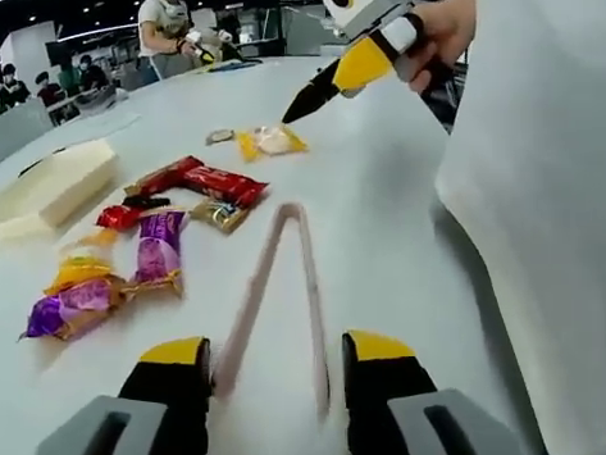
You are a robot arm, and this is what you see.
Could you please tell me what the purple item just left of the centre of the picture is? A wrapped snack or candy
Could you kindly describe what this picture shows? A gripper's two black and yellow fingers reach over a white table with colourful wrapped snacks, a pale tray and a thin pinkish V-shaped object, while a hand holds another yellow and black tool and people are visible in the background.
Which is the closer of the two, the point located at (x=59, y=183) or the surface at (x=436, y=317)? The surface at (x=436, y=317)
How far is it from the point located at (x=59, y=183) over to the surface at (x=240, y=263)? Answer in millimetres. Approximately 314mm
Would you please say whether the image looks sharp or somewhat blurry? Somewhat blurry
